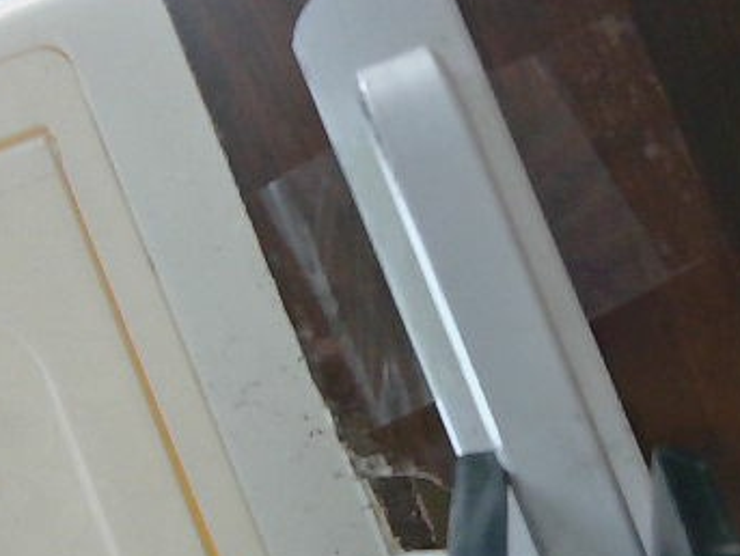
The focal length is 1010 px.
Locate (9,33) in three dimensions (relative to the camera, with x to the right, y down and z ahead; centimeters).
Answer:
(-8.8, -6.1, 26.2)

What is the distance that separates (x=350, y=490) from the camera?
0.820ft

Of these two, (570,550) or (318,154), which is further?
(318,154)

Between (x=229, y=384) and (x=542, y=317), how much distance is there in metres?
0.122

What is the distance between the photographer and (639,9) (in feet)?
0.782

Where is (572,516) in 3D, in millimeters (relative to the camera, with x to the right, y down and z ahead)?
(29, 35, 146)

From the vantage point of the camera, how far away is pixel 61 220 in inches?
10.20

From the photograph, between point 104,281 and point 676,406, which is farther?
point 104,281

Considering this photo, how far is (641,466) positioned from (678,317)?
0.034 meters

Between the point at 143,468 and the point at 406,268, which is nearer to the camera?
the point at 406,268

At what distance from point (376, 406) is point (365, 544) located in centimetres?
7.5

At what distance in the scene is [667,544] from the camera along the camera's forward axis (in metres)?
0.131

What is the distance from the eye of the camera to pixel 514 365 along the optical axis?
0.488 feet

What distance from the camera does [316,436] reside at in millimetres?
251

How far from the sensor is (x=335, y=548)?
0.822ft

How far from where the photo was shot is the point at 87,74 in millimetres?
259

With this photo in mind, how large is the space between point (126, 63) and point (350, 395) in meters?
0.117

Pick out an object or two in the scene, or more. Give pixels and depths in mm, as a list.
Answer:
- white bar [451,220]: 152 mm
